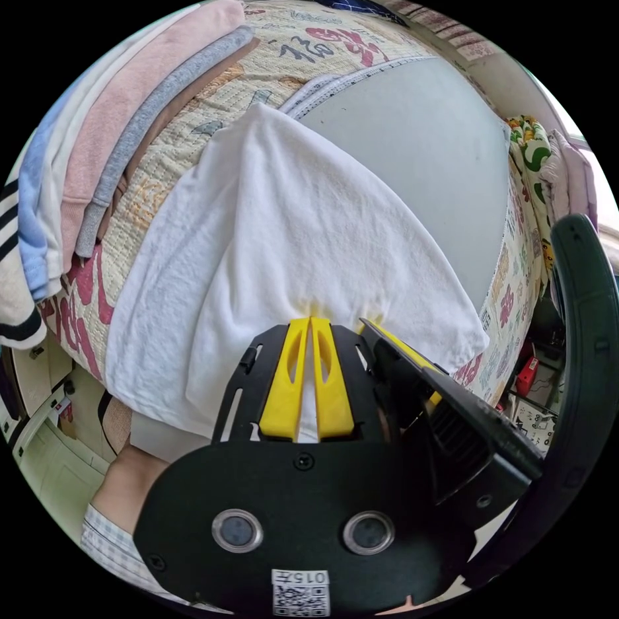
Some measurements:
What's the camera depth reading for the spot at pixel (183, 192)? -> 4.8 inches.
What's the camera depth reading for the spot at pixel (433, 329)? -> 8.2 inches.
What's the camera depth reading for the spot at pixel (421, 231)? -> 6.6 inches.
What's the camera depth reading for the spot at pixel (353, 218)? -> 5.9 inches.
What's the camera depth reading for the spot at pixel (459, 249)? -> 8.3 inches.
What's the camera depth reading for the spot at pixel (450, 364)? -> 9.3 inches.
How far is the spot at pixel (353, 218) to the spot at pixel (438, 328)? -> 7.1 inches.
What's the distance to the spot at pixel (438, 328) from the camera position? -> 8.3 inches.
